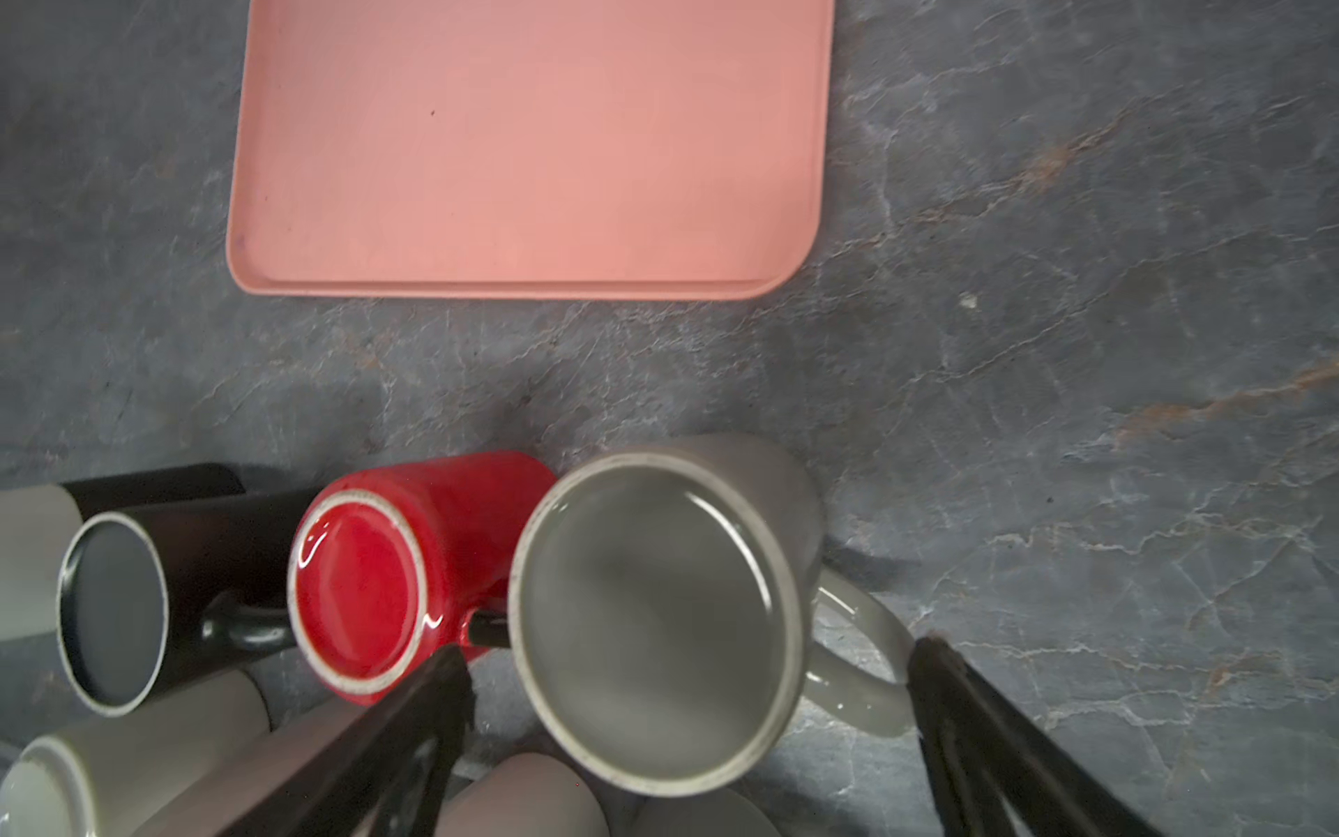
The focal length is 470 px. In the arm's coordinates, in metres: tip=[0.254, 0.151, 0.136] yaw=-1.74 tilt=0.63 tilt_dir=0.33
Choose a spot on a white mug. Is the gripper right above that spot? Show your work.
White mug: pixel (164, 736)
Spot straight below the gripper: (774, 543)
Gap right in the image ≈ -0.333 m
Gap up in the image ≈ -0.110 m
Image right, in the arm's axes = (cos(yaw), sin(yaw)) = (cos(-1.74), sin(-1.74)) = (-0.168, -0.986)
Image up, in the arm's axes = (-sin(yaw), cos(yaw)) = (0.986, -0.168)
Move = gap right × image right + gap up × image up = -0.333 × (-0.168, -0.986) + (-0.110) × (0.986, -0.168) = (-0.053, 0.347) m
Target = tip + move = (0.254, 0.151) + (-0.053, 0.347) = (0.201, 0.498) m
Distance to move = √((-0.053)² + 0.347²) = 0.351 m
Lined up (within 0.02 m)? 0.351 ≥ 0.02, so no
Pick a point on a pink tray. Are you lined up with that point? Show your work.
Pink tray: pixel (574, 149)
Spot straight below the gripper: (774, 543)
Gap right in the image ≈ -0.100 m
Gap up in the image ≈ 0.188 m
Image right, in the arm's axes = (cos(yaw), sin(yaw)) = (cos(-1.74), sin(-1.74)) = (-0.168, -0.986)
Image up, in the arm's axes = (-sin(yaw), cos(yaw)) = (0.986, -0.168)
Move = gap right × image right + gap up × image up = -0.100 × (-0.168, -0.986) + 0.188 × (0.986, -0.168) = (0.202, 0.067) m
Target = tip + move = (0.254, 0.151) + (0.202, 0.067) = (0.456, 0.218) m
Distance to move = √(0.202² + 0.067²) = 0.213 m
Lined up (within 0.02 m)? 0.213 ≥ 0.02, so no
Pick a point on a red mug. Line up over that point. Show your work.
Red mug: pixel (406, 538)
Spot straight below the gripper: (774, 543)
Gap right in the image ≈ -0.115 m
Gap up in the image ≈ 0.011 m
Image right, in the arm's axes = (cos(yaw), sin(yaw)) = (cos(-1.74), sin(-1.74)) = (-0.168, -0.986)
Image up, in the arm's axes = (-sin(yaw), cos(yaw)) = (0.986, -0.168)
Move = gap right × image right + gap up × image up = -0.115 × (-0.168, -0.986) + 0.011 × (0.986, -0.168) = (0.030, 0.112) m
Target = tip + move = (0.254, 0.151) + (0.030, 0.112) = (0.284, 0.263) m
Distance to move = √(0.030² + 0.112²) = 0.116 m
Lined up already (within 0.02 m)? 0.116 ≥ 0.02, so no
